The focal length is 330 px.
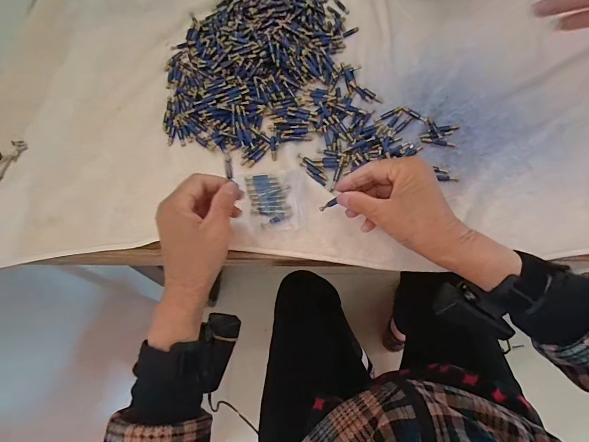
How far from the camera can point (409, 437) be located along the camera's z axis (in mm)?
317

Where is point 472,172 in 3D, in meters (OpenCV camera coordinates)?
(0.210, -0.057, 0.385)

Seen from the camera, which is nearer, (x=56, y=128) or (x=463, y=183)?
(x=463, y=183)

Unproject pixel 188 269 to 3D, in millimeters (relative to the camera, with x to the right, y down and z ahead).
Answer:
(-88, 41, 277)

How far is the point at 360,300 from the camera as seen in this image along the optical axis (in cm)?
102.6

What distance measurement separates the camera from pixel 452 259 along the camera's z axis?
0.272 m

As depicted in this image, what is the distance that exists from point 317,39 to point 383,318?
817 mm

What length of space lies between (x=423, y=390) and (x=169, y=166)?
1.309ft

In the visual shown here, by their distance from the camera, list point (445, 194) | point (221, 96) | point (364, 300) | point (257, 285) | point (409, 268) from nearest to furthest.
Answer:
1. point (409, 268)
2. point (445, 194)
3. point (221, 96)
4. point (364, 300)
5. point (257, 285)

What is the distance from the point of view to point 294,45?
0.472 m

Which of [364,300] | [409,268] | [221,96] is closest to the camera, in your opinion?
[409,268]

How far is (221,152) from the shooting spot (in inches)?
16.80

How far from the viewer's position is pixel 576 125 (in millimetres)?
388

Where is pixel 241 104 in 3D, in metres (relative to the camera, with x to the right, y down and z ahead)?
(-0.068, -0.151, 0.437)

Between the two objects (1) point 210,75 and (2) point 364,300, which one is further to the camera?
(2) point 364,300

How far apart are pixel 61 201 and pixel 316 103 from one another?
339 mm

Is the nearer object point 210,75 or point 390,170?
point 390,170

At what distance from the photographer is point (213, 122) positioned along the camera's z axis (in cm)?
43.5

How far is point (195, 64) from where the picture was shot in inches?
18.97

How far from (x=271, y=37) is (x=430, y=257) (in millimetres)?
376

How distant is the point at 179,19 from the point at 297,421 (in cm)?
66.0

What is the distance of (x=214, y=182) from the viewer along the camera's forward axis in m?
0.323

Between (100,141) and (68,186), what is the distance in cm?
7.1
